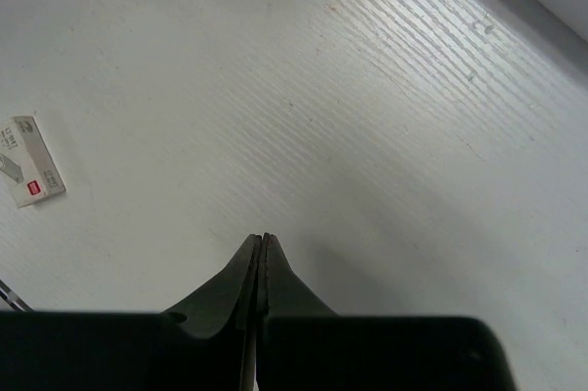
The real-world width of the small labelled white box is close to 3 cm.
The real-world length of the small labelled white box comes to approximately 5 cm.
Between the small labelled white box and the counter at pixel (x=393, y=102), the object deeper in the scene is the small labelled white box.
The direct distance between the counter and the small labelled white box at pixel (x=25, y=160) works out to 23 cm.
